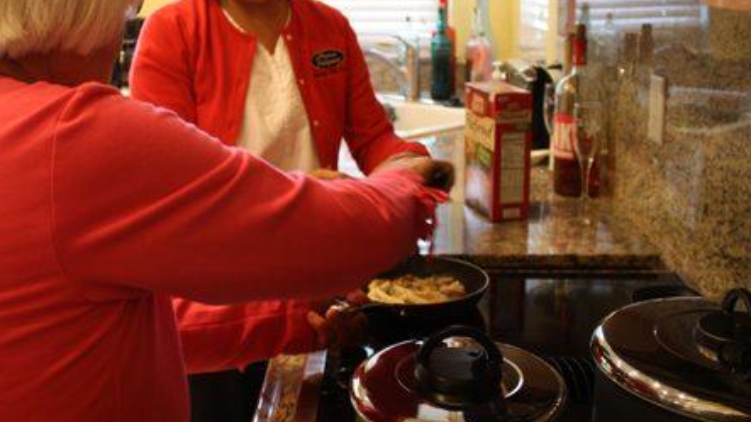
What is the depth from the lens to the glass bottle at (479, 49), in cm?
329.1
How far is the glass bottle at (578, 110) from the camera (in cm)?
198.0
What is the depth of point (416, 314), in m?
1.229
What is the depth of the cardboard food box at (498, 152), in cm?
178.7
